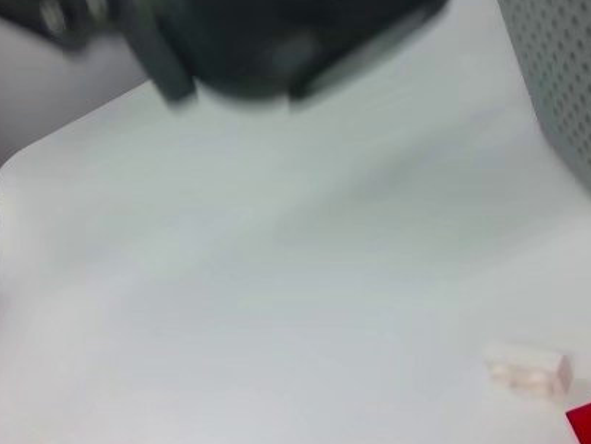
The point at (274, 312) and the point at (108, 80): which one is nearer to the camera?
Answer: the point at (274, 312)
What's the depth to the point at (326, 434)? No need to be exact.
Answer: 15 inches
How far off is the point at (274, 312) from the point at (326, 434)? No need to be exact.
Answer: 3 inches
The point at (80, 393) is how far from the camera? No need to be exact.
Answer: 18 inches
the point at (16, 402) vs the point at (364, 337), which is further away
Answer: the point at (16, 402)
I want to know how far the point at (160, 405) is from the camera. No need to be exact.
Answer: 17 inches
